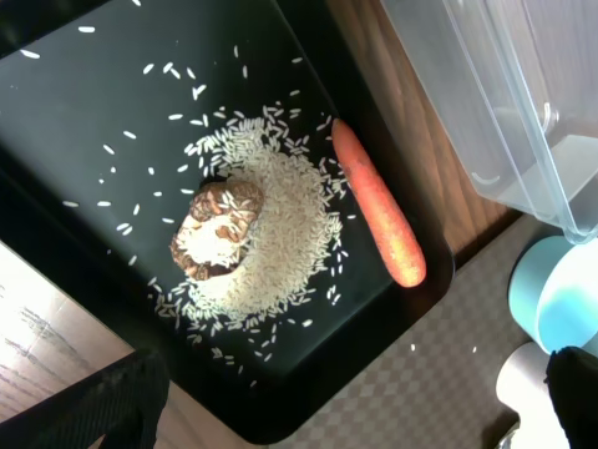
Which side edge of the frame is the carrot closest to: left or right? right
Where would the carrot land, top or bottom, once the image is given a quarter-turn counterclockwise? top
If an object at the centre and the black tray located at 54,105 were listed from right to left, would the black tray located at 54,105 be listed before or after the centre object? after
